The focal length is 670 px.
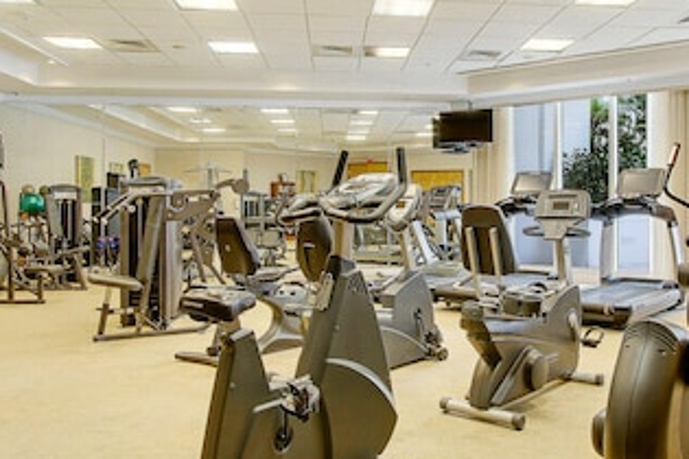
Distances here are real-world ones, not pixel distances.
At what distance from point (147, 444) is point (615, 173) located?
8.36 metres

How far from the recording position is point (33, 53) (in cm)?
915

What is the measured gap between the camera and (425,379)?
428 centimetres

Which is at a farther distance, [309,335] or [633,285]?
[633,285]

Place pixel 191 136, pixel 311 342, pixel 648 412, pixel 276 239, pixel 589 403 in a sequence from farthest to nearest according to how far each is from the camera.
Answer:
pixel 191 136
pixel 276 239
pixel 589 403
pixel 311 342
pixel 648 412

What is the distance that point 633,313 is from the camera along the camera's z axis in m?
5.59

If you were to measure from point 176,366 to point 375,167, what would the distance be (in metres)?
11.6

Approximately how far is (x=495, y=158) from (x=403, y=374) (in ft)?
22.6

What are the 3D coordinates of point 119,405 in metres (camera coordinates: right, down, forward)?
(-1.19, 0.94, 3.87)

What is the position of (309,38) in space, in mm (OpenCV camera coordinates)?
(-382, -2209, 7688)

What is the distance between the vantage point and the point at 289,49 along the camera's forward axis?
824cm

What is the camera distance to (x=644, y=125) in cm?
936

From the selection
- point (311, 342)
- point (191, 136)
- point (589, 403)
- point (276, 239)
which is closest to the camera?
point (311, 342)

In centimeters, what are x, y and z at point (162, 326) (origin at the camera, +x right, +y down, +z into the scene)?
(-149, 80, 592)

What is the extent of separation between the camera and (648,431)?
2.09 m

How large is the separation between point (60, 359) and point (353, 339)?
10.6 feet

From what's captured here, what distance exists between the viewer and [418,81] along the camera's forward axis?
983 cm

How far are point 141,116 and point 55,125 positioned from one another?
2139 millimetres

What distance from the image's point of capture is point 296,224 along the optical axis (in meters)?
3.42

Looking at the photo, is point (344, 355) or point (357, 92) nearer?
point (344, 355)

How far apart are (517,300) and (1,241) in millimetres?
6475

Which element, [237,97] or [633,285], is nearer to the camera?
[633,285]

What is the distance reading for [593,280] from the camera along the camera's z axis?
8795mm
